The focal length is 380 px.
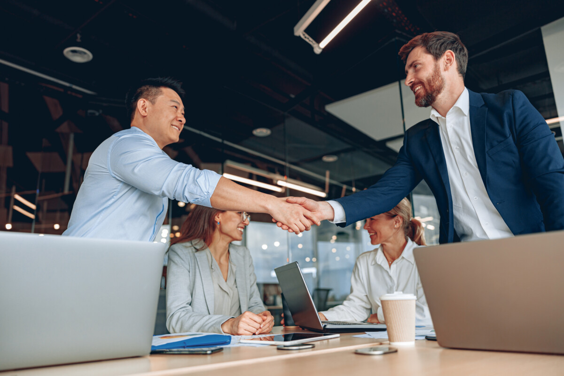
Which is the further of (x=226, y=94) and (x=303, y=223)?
(x=226, y=94)

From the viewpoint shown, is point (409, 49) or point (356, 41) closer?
point (409, 49)

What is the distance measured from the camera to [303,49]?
13.4ft

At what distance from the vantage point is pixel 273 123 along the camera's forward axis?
215 inches

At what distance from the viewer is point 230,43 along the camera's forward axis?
381 centimetres

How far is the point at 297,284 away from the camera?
5.48ft

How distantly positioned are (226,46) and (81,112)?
2.50 m

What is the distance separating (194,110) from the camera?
511cm

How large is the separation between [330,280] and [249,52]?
3.43m

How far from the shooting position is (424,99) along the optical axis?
1.87m

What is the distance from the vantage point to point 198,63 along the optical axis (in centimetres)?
412

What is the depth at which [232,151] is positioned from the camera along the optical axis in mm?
5723

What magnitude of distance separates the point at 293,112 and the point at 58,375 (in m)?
4.74

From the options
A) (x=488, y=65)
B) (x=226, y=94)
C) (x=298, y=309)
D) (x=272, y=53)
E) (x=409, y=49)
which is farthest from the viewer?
(x=226, y=94)

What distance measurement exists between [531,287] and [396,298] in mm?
342

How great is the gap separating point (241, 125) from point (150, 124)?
340 cm

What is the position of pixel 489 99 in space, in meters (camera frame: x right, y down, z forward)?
(0.89, -0.38, 1.64)

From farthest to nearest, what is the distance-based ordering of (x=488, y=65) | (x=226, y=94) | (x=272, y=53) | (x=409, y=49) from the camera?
(x=226, y=94)
(x=272, y=53)
(x=488, y=65)
(x=409, y=49)

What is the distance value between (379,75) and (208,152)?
2.96m

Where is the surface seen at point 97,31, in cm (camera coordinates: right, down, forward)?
(-180, -153, 374)

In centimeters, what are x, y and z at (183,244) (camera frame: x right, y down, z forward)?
(-59, 33, 228)

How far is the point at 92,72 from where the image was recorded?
174 inches

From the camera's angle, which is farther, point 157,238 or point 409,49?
point 157,238
